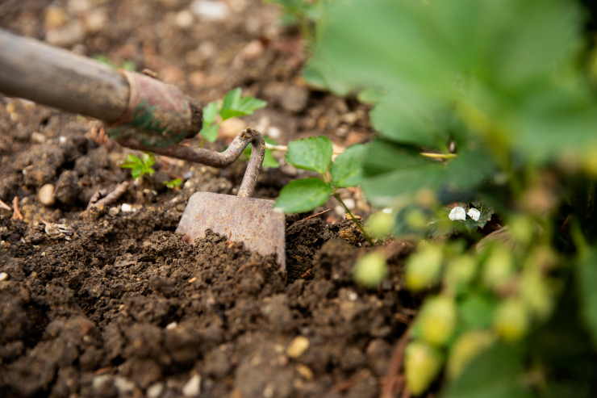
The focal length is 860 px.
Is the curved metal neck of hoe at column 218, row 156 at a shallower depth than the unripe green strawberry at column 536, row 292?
no
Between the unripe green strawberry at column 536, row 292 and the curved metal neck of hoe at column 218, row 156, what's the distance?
417 mm or so.
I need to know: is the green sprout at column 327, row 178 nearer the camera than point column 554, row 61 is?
no
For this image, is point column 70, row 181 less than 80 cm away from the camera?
no
